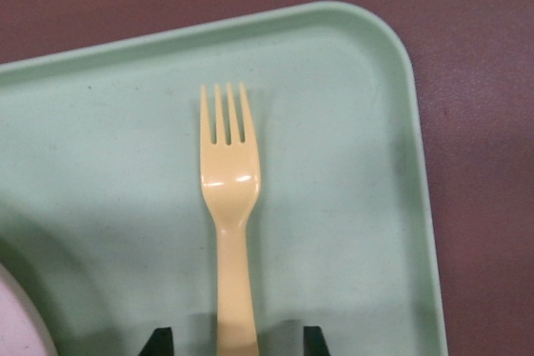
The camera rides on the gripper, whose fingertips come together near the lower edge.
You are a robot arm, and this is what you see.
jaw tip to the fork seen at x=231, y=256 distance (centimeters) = 4
